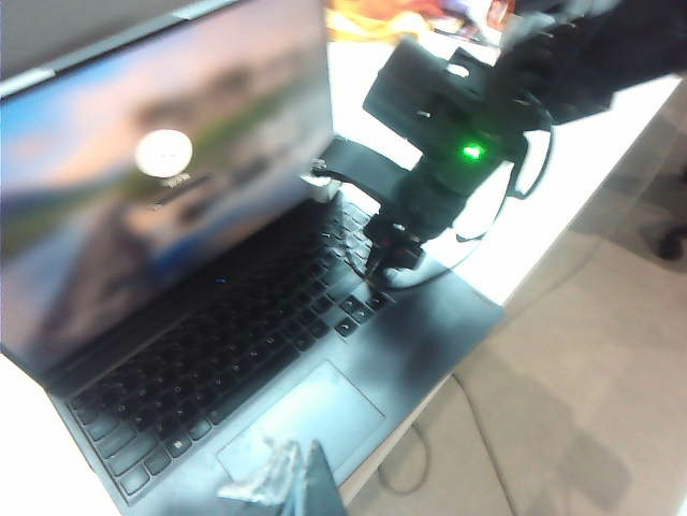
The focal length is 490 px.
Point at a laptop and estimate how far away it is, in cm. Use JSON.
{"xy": [189, 314], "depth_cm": 47.5}
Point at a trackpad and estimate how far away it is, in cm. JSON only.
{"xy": [323, 409], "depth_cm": 41.7}
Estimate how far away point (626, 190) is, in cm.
164.5
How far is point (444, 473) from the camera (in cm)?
109.8
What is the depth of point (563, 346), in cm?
128.9
